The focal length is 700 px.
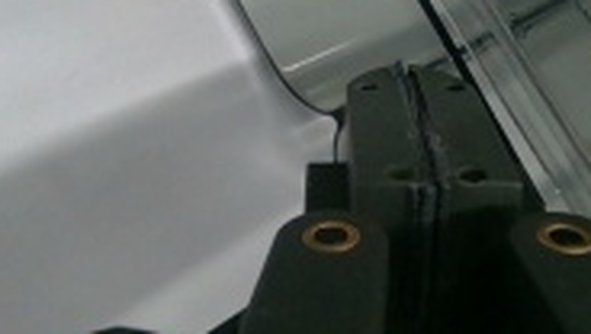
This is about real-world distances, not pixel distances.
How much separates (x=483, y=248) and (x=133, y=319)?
62 millimetres

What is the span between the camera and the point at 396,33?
0.157 m

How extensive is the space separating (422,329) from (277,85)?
7.0cm

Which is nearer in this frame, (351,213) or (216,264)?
(351,213)

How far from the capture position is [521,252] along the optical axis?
0.069 m

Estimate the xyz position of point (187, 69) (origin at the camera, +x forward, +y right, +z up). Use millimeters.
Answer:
(132, -20, 19)

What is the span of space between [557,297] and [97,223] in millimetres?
78

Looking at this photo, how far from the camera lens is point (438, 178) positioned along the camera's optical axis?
78mm

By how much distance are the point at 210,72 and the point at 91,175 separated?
0.098 ft

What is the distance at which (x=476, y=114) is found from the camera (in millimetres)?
90

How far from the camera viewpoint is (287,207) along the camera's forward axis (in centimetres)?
13.4

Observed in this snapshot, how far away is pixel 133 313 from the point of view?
117mm

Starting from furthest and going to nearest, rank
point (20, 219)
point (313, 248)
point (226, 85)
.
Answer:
point (226, 85), point (20, 219), point (313, 248)

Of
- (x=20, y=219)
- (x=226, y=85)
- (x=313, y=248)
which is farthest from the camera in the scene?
(x=226, y=85)

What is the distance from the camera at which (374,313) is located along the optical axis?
0.203ft

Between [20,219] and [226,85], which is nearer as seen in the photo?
[20,219]

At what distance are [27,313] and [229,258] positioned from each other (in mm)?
33

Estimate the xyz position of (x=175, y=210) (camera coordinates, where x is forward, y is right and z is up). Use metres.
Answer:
(0.124, -0.021, -0.007)

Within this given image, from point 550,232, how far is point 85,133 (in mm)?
79

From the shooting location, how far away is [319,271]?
0.067 metres

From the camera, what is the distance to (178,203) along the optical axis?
0.125 meters

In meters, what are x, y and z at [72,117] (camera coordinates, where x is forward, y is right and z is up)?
(0.120, -0.037, 0.009)

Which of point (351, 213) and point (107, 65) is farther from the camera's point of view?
point (107, 65)
